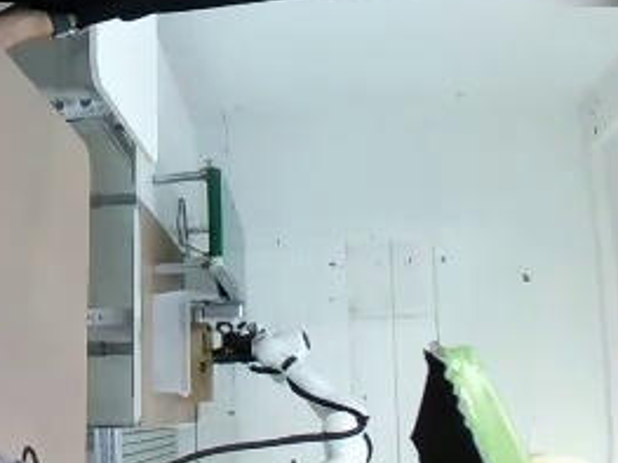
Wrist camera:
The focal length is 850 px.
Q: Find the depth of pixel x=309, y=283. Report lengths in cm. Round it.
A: 346cm
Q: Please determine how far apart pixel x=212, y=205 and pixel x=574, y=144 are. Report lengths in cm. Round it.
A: 191cm
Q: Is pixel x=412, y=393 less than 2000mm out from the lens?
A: no
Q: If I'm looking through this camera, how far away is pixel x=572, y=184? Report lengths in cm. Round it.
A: 350cm
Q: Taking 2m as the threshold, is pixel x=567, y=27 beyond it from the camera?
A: yes
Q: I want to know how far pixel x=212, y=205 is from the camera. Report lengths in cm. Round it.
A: 227cm
